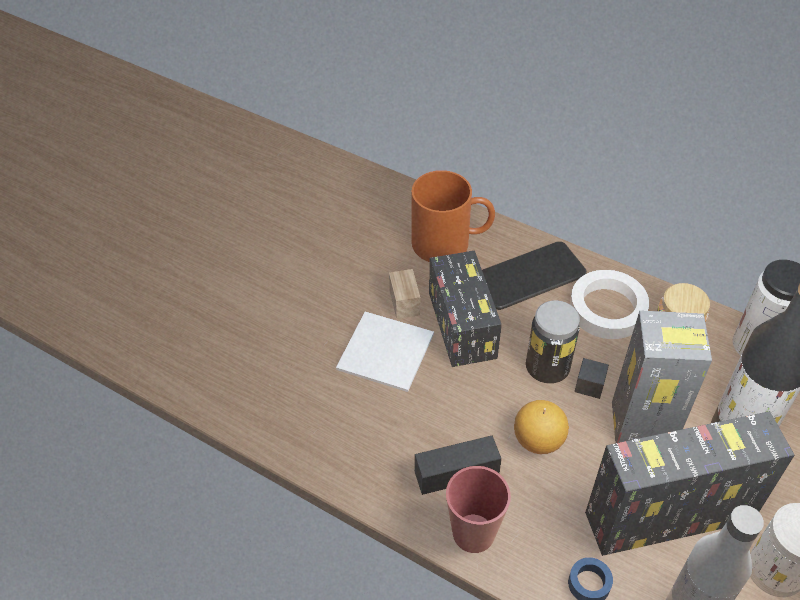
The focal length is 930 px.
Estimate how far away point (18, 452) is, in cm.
199.0
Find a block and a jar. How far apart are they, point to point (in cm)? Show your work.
Block: pixel (452, 460), depth ≈ 114.2 cm
Jar: pixel (552, 341), depth ≈ 119.1 cm
Gap across the image ≈ 19.4 cm
Depth gap = 119.1 - 114.2 = 4.9 cm
Distance = √(gap across the image² + depth gap²) = √(19.4² + 4.9²) = 20.0 cm
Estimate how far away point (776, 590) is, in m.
1.063
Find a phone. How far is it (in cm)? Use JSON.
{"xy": [532, 274], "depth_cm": 138.0}
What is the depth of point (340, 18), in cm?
300.2
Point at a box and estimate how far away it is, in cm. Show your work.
Position in the image: (660, 374)
Edges: (622, 367), (698, 389)
Size in the image = √((698 - 622)² + (389 - 367)²) = 79 px
Real size ≈ 9.8 cm
Depth = focal length × real size / size in the image = 930 × 9.8 / 79 = 115.4 cm
